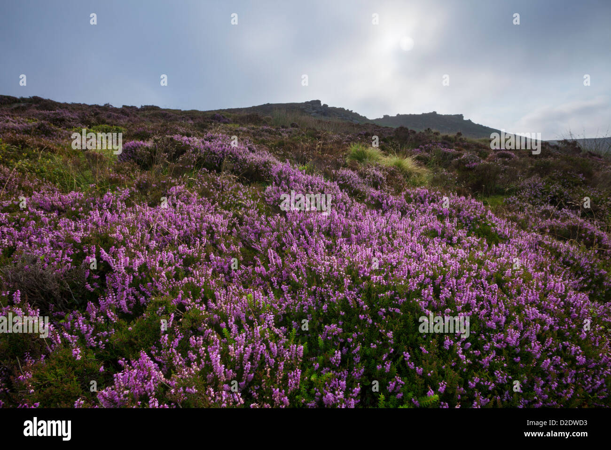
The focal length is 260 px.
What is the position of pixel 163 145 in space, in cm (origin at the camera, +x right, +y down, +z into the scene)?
(-410, -229, 764)

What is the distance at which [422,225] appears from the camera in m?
4.59

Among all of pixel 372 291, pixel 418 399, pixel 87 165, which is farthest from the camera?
pixel 87 165

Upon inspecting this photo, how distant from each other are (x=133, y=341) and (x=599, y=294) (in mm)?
5287

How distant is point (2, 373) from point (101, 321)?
2.00 ft

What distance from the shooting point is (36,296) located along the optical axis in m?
2.48

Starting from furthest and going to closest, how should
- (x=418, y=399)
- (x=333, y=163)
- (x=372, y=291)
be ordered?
(x=333, y=163) → (x=372, y=291) → (x=418, y=399)

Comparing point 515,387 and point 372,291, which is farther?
point 372,291

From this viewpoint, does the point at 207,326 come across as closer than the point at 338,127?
Yes

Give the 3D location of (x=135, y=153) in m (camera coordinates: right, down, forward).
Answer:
(-4.78, -2.00, 7.43)

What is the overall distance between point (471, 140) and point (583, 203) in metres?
23.6

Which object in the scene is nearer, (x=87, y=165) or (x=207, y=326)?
(x=207, y=326)

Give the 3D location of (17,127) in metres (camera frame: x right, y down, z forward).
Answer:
(-11.59, -3.92, 10.60)

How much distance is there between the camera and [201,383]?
68.8 inches

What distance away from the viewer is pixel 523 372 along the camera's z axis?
2.09 m

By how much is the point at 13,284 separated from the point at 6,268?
0.16m

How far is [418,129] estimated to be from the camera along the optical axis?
69812 millimetres

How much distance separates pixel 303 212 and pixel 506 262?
113 inches

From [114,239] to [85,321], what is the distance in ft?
3.85

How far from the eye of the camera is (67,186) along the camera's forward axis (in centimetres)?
479

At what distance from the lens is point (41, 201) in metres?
3.95

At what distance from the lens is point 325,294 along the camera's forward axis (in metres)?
2.72

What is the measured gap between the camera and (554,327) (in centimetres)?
245
